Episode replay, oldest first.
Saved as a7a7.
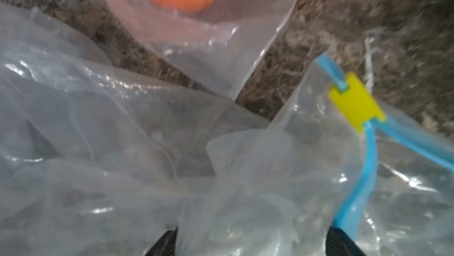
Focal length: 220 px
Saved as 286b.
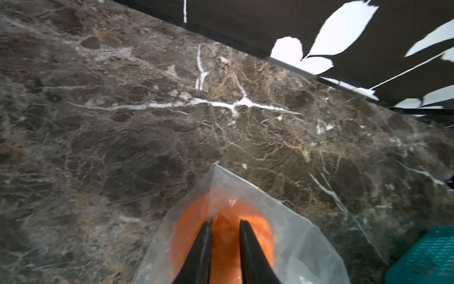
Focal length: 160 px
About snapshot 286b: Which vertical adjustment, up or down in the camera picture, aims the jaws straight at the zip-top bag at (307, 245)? down
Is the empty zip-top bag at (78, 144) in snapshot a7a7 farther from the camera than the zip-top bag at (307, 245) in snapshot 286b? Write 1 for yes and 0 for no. 0
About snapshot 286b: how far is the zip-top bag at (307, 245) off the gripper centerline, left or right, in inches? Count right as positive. 4.0
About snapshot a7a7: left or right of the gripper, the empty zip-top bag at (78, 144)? left
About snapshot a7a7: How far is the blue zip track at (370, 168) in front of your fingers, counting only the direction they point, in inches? 1.4
